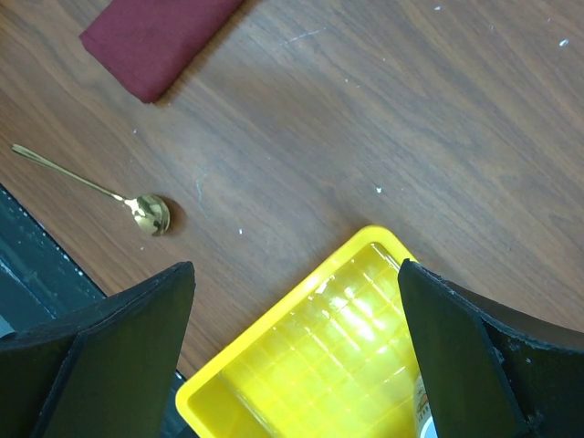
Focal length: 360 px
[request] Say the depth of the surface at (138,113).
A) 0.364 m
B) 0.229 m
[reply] A) 0.364 m
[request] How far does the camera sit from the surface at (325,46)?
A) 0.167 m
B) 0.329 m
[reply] B) 0.329 m
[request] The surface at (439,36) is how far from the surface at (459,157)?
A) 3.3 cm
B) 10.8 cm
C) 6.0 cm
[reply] B) 10.8 cm
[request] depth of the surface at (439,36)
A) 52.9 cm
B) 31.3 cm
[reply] B) 31.3 cm
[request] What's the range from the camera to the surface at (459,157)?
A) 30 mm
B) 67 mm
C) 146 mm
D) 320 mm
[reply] D) 320 mm
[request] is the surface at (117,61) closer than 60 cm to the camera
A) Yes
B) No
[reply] A) Yes
